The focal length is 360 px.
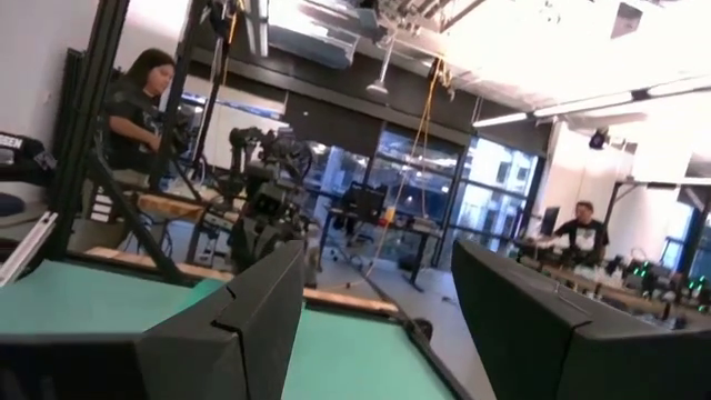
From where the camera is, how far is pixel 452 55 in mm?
4084

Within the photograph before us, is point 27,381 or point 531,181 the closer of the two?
point 27,381

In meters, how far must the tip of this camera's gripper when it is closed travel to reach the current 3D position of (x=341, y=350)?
0.59

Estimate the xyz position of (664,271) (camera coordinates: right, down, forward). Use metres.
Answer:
(2.187, 0.532, 2.497)

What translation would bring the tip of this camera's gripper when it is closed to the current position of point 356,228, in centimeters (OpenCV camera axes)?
(2.0, 35.8, 411.2)

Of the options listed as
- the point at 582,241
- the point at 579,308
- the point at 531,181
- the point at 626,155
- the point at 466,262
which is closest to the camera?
the point at 579,308

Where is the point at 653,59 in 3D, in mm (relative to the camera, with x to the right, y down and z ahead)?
(2758, -1252, 3265)

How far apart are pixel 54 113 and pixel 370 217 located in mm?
3231

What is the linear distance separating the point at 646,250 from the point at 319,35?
411.0 centimetres

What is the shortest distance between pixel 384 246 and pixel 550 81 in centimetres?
267.2

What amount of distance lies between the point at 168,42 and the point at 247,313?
4147 mm

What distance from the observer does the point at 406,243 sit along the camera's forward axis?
4.48 m

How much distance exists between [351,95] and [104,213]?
10.951ft

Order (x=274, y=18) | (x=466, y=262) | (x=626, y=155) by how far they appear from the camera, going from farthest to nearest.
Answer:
(x=626, y=155)
(x=274, y=18)
(x=466, y=262)

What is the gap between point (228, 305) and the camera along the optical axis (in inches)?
2.54

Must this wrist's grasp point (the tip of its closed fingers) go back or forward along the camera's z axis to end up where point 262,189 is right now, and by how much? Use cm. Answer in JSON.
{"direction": "forward", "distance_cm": 52.3}

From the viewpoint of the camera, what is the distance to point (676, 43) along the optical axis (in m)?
3.04

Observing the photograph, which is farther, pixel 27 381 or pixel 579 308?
pixel 579 308

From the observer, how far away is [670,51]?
312.7cm

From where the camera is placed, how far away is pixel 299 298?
3.71 inches

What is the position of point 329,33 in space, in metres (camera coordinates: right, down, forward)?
(-0.263, -1.777, 3.938)

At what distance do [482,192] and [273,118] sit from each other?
9.548 feet

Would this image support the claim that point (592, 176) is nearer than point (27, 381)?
No

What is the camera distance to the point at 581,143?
455.4 cm

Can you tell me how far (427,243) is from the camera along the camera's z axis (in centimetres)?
431.0

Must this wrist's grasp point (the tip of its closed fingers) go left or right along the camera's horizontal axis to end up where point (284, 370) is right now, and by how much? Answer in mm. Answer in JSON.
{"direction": "left", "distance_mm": 27}

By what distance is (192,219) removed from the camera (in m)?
1.65
